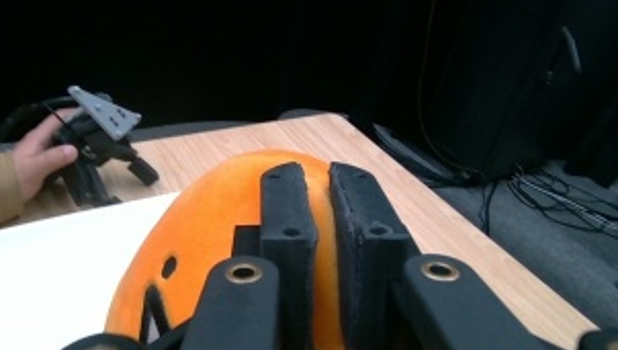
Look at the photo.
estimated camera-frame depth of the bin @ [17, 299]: 32.6 cm
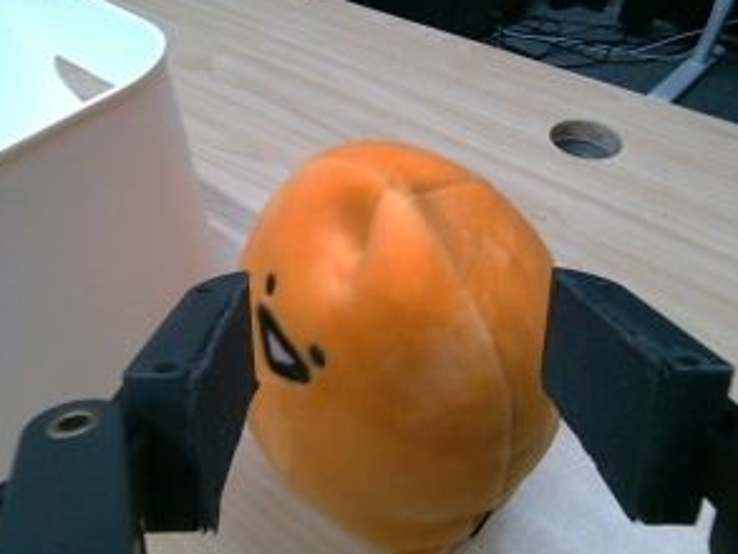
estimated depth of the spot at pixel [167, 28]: 52.4 cm
